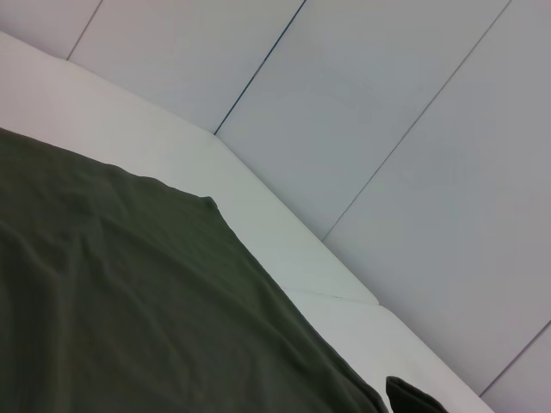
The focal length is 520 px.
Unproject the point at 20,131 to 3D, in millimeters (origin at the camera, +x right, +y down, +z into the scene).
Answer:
(-260, -83, 552)

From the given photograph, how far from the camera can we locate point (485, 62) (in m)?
0.896

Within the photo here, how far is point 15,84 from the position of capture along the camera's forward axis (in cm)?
65.7

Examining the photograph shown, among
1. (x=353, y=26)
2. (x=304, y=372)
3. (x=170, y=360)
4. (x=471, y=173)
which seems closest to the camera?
(x=170, y=360)

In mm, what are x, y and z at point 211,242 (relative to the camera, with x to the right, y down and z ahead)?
(-69, 37, 614)

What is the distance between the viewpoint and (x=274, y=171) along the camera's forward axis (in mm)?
1122

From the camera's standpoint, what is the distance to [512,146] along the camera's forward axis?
855 millimetres

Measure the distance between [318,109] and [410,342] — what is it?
501 mm

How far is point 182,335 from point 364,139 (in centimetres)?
68.9

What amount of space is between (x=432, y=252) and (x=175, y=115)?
58.5cm

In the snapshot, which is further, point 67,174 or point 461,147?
point 461,147

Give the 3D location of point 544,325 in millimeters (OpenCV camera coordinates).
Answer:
(411, 173, 793)

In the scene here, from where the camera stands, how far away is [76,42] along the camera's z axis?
2.983 feet

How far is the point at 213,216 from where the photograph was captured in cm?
69.1

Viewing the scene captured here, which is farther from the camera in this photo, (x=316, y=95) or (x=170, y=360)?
(x=316, y=95)

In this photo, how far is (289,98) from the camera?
1.117 m

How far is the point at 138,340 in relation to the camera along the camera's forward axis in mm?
369

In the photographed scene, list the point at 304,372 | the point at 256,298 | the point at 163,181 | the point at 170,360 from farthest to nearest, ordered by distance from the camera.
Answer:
the point at 163,181 → the point at 256,298 → the point at 304,372 → the point at 170,360

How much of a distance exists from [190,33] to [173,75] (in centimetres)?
8.9

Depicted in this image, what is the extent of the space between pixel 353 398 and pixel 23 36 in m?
0.753

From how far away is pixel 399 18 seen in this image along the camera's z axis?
0.991 meters

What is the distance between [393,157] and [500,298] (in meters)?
0.306

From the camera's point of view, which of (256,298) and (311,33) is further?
(311,33)
